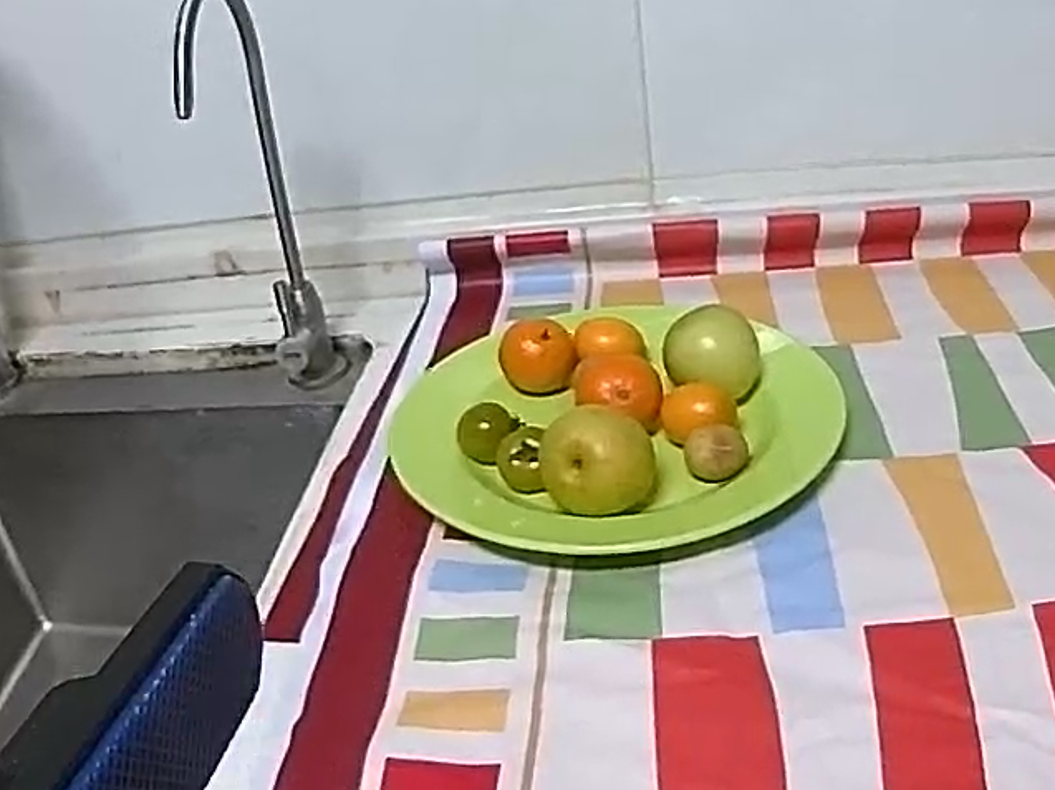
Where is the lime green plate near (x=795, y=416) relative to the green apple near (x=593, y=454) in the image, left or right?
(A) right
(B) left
A
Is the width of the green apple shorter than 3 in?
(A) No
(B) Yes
B
